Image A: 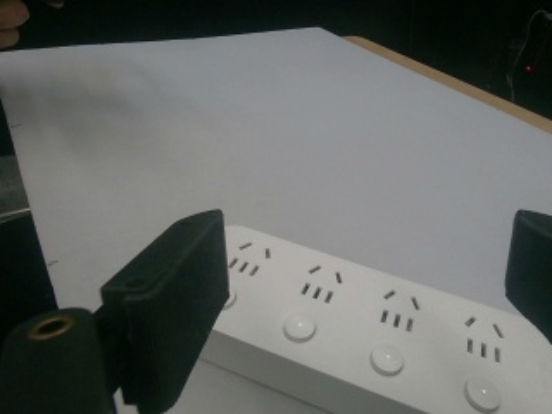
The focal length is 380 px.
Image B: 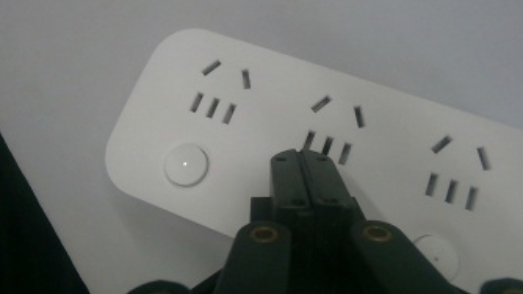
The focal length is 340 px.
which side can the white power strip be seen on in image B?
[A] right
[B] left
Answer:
A
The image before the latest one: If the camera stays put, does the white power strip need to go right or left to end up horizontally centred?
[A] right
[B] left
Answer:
B
